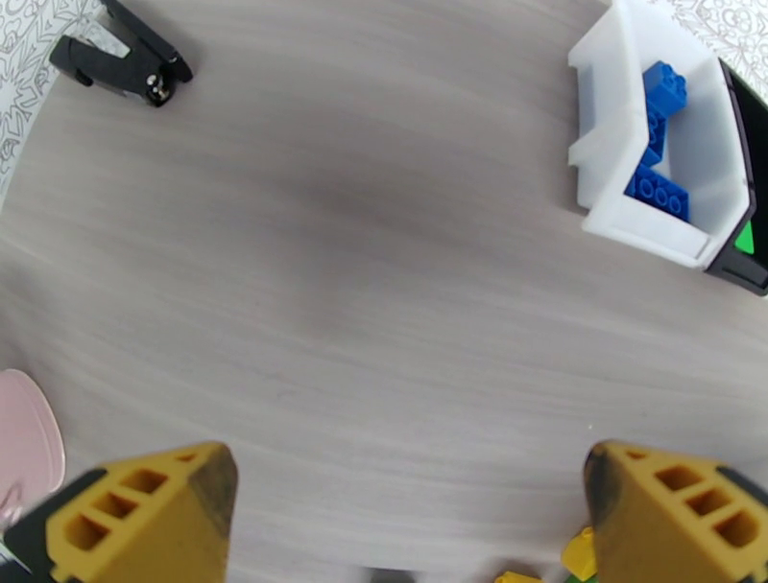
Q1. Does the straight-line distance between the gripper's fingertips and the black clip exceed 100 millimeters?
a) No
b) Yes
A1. b) Yes

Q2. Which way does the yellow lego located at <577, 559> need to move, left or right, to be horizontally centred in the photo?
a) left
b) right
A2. a) left

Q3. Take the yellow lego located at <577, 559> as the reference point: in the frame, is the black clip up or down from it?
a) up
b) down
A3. a) up

